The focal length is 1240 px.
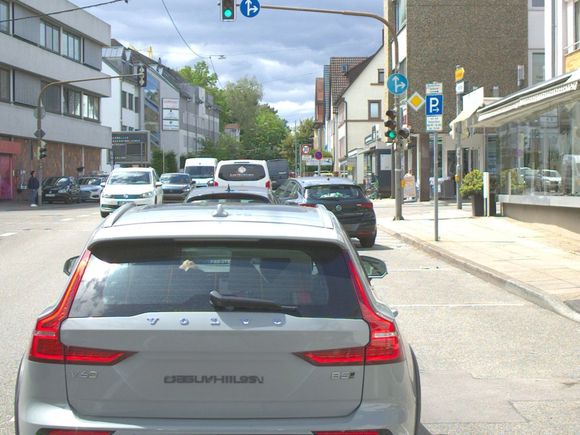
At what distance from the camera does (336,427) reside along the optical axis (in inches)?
199

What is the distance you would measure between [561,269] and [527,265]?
97cm

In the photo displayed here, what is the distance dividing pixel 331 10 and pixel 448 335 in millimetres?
23069

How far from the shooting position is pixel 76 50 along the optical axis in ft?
259

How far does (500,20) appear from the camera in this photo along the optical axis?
52.0 meters

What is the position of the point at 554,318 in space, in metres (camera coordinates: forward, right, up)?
(14.12, 2.99, -1.14)

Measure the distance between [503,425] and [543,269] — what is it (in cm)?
1060

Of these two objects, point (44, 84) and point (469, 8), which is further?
point (44, 84)

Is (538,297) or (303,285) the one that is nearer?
(303,285)

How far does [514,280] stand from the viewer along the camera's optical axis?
17.4m

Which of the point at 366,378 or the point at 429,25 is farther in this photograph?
the point at 429,25

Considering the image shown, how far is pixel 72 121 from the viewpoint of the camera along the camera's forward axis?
246 feet

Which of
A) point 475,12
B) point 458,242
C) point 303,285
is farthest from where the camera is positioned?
point 475,12

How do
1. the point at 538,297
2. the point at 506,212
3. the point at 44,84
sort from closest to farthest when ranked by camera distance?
the point at 538,297 < the point at 506,212 < the point at 44,84

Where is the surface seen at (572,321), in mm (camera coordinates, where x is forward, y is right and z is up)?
(13927, 3159, -1154)

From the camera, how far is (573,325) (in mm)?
13602

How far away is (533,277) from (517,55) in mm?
35610

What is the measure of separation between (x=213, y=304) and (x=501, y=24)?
1833 inches

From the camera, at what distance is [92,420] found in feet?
16.5

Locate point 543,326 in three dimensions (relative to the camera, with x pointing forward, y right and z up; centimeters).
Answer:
(1360, 276, -118)

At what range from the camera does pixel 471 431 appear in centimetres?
812

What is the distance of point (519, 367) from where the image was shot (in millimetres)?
10764

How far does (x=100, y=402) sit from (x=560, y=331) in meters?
9.01
